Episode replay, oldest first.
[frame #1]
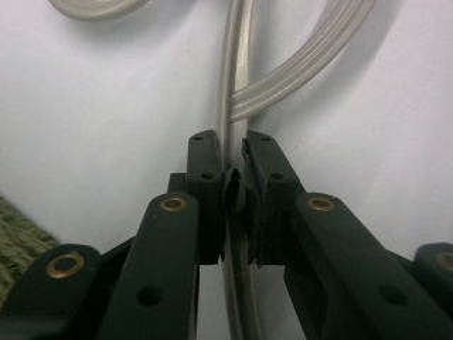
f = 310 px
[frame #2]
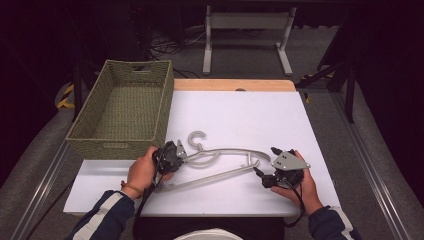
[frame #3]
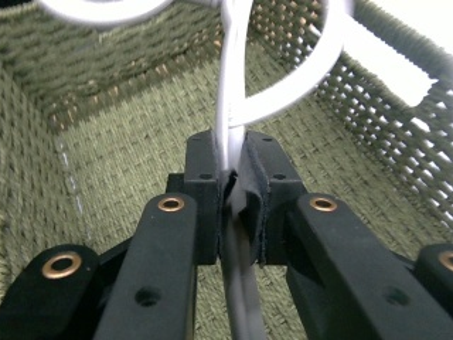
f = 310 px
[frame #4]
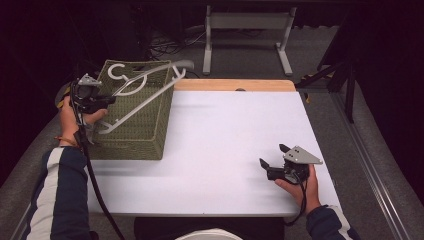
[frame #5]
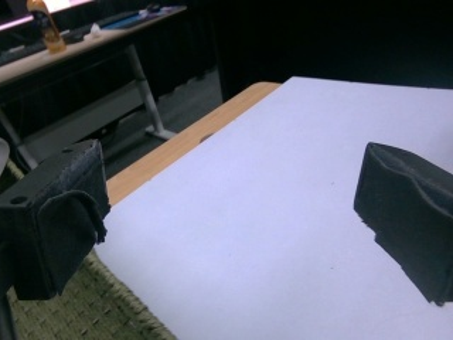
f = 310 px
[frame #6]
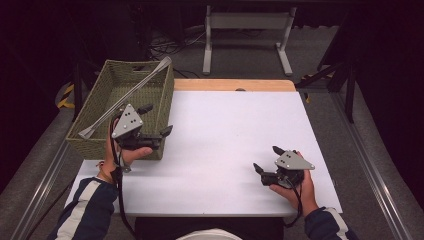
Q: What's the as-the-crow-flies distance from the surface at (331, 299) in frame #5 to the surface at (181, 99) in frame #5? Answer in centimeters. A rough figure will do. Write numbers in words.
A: two hundred nineteen centimetres
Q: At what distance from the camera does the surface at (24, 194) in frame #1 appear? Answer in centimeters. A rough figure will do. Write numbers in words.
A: thirteen centimetres
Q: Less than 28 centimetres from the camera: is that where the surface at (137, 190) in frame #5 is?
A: no
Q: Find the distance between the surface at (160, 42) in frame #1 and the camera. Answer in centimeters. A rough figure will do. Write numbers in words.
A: thirteen centimetres
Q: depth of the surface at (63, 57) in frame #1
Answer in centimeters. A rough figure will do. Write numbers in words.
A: fourteen centimetres
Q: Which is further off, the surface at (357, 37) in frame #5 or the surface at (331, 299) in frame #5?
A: the surface at (357, 37) in frame #5
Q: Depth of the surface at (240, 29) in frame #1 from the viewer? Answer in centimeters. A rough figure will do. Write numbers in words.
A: ten centimetres
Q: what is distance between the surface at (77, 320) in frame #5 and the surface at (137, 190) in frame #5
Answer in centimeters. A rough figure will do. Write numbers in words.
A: twenty centimetres
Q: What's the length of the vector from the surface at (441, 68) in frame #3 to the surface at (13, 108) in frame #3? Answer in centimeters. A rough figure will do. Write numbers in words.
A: thirty centimetres
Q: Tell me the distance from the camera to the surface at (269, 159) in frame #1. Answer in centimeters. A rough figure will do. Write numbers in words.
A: nine centimetres
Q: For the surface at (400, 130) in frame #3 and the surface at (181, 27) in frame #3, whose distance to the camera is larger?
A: the surface at (181, 27) in frame #3
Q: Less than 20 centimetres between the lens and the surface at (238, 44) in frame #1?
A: yes
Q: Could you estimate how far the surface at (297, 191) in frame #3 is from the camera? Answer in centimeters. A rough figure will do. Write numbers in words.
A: nine centimetres
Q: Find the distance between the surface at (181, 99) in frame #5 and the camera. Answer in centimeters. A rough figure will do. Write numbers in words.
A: two hundred thirty-one centimetres
